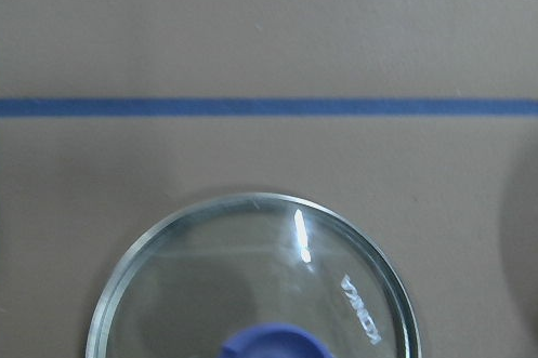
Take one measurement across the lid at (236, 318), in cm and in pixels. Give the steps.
Physical size ≈ 17.1 cm
Edges: (93, 318), (414, 318)
Size in the image = 414 - 93 = 321 px
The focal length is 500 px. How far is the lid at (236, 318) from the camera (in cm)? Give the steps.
Depth = focal length * physical size / size in the image = 500 * 17.1 / 321 = 26.6 cm
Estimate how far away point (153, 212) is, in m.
0.265
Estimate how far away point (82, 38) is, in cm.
26.4
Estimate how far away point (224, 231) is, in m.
0.269
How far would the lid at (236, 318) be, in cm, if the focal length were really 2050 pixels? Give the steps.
Depth = focal length * physical size / size in the image = 2050 * 17.1 / 321 = 109.2 cm
